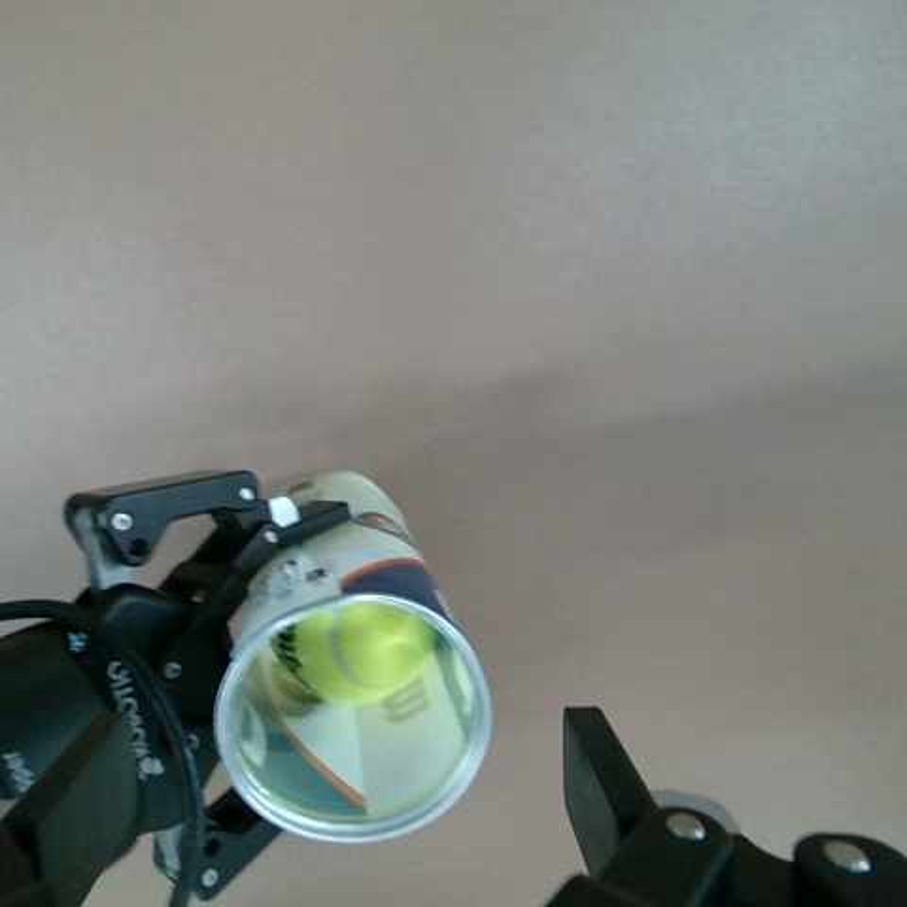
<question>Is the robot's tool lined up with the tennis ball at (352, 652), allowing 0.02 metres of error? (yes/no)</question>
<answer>yes</answer>
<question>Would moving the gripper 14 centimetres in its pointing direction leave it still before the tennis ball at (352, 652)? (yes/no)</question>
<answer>no</answer>
